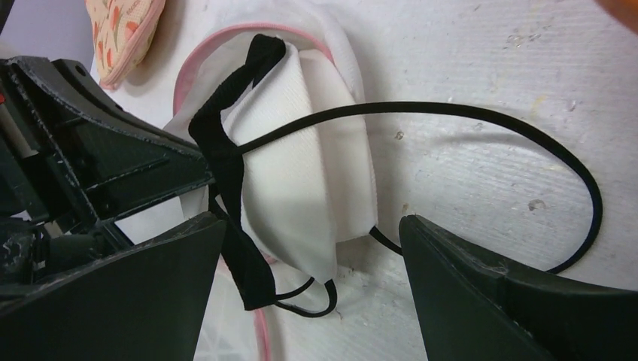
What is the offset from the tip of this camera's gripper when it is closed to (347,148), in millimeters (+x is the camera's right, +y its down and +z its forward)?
(18, -34, 11)

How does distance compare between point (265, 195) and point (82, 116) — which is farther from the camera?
point (82, 116)

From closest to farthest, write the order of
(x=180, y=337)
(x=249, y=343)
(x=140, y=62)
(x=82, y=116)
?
(x=180, y=337)
(x=82, y=116)
(x=249, y=343)
(x=140, y=62)

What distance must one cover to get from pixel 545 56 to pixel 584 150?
1.86 inches

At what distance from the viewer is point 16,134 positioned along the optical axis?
0.566 ft

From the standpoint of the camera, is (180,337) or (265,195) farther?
(265,195)

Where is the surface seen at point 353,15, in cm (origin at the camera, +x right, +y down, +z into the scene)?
(2.5, -11.3, 22.3)

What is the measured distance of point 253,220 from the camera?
167 millimetres

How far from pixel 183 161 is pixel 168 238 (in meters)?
0.108

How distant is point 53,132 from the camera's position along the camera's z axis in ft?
0.593

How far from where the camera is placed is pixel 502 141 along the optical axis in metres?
0.157

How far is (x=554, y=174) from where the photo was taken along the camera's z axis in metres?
0.143

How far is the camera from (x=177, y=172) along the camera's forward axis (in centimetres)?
20.4

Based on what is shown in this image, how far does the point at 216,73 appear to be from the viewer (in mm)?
224

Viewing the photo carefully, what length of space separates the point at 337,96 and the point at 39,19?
645 millimetres

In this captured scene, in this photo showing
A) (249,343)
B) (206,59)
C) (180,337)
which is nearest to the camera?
(180,337)

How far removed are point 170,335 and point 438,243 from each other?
88mm

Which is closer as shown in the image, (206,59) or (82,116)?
(82,116)

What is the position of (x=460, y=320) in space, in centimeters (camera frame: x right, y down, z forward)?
(4.0, 3.8, 8.9)

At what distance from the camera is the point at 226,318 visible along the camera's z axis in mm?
272

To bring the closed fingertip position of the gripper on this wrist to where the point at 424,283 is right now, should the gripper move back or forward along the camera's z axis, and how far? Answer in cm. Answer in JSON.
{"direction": "back", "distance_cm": 3.1}

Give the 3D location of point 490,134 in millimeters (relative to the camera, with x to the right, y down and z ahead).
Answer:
(86, -23, 161)

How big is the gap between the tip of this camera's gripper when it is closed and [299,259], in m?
0.027

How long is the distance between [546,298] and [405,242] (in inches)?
3.48

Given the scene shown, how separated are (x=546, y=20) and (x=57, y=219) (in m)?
0.274

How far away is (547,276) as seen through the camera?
77mm

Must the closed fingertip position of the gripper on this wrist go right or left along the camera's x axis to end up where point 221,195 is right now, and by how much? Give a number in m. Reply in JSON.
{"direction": "left", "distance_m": 0.045}
